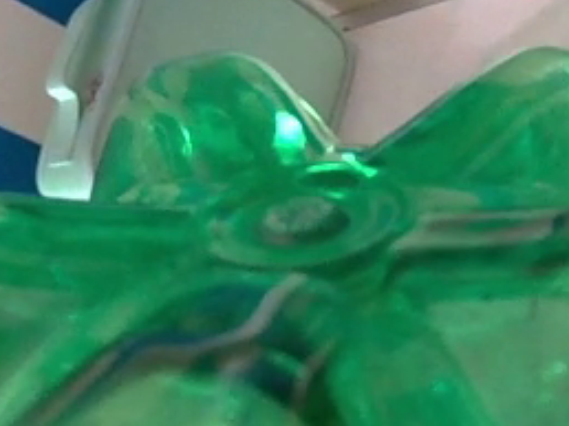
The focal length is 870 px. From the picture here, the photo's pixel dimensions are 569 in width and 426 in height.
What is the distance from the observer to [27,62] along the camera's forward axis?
31.16 inches

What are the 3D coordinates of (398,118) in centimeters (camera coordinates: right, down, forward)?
(10.0, -8.2, 76.5)

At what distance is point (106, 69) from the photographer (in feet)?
2.201

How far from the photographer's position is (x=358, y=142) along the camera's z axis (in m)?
0.794

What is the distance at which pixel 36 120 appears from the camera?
79.3 centimetres

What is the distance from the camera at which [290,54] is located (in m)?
0.784

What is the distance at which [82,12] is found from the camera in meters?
0.714

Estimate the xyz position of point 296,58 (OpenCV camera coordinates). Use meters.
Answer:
(0.013, -0.135, 0.789)

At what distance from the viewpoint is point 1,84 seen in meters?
0.775

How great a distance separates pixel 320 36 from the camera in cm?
80.9

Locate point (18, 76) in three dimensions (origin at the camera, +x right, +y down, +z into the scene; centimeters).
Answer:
(-22.6, -11.5, 78.5)

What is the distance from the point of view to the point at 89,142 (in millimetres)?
658
